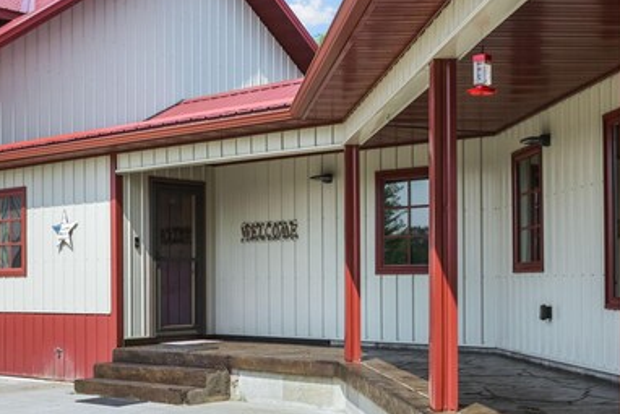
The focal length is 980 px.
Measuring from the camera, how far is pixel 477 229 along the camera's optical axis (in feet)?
35.5

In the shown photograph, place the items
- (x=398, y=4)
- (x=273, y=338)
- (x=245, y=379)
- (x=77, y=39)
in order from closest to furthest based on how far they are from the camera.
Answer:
(x=398, y=4), (x=245, y=379), (x=273, y=338), (x=77, y=39)

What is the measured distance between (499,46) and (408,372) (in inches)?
120

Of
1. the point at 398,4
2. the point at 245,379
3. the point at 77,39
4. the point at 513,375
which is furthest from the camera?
the point at 77,39

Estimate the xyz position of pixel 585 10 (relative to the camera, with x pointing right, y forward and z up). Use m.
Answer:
(1.66, 6.15, 1.19)

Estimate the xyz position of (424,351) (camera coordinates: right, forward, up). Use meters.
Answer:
(1.23, 10.71, -1.56)

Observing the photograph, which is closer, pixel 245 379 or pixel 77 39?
pixel 245 379

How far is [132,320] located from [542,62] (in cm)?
627

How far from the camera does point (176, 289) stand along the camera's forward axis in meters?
12.5

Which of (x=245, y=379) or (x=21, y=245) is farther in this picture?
(x=21, y=245)

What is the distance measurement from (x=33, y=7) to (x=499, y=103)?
8290 mm

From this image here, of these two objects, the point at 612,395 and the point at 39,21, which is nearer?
the point at 612,395

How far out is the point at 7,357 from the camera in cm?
1299

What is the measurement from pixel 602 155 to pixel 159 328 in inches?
247

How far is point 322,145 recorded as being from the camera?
1000 centimetres

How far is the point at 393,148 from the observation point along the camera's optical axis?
11.4 m

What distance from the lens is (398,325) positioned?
36.7ft

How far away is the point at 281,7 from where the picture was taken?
1753 cm

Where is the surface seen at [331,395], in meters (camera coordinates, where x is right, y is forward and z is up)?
(0.21, 9.66, -1.85)

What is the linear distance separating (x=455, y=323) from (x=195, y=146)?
5.29 m

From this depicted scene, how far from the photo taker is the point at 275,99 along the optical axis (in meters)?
12.2

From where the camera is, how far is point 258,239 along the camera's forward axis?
492 inches

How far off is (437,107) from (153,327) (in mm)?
6604
